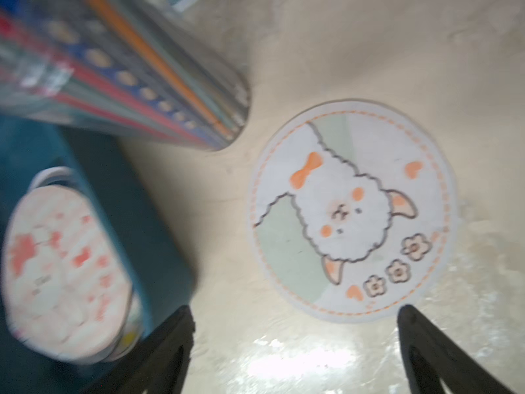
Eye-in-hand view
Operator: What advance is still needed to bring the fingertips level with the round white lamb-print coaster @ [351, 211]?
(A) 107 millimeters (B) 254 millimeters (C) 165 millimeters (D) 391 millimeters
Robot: A
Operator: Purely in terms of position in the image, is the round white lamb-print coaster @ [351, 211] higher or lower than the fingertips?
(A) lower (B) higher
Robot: B
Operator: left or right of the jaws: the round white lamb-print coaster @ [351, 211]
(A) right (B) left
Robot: A
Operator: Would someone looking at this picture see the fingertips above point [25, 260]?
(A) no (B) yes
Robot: A
